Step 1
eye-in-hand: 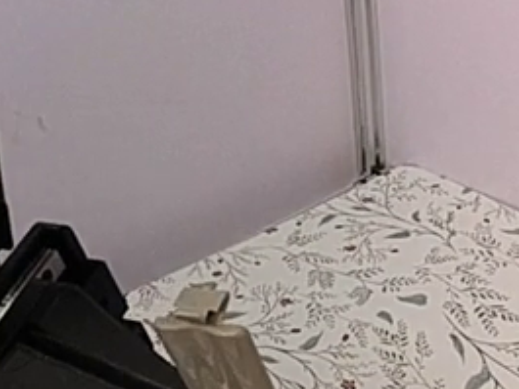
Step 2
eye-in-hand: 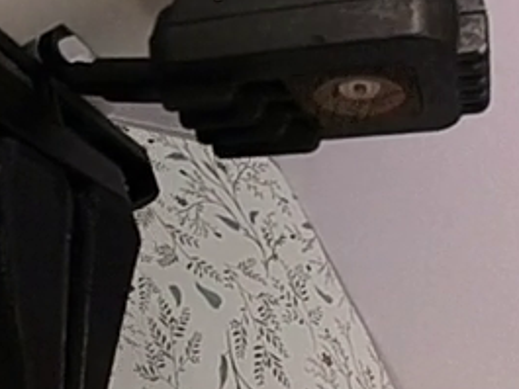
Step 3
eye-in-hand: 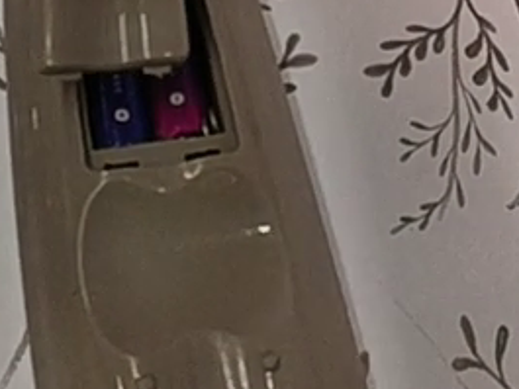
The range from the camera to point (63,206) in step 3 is 9.6 cm.
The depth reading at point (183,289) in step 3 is 9.5 cm.
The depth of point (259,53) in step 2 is 9.6 cm.
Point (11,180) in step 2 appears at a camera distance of 9.8 cm.
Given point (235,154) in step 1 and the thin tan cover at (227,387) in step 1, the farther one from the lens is point (235,154) in step 1.
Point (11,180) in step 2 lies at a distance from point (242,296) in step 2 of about 56.6 cm.
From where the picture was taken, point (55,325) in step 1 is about 18.6 cm away.
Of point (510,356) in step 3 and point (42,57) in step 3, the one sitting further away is point (510,356) in step 3.
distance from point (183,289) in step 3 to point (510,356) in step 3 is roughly 6.7 cm
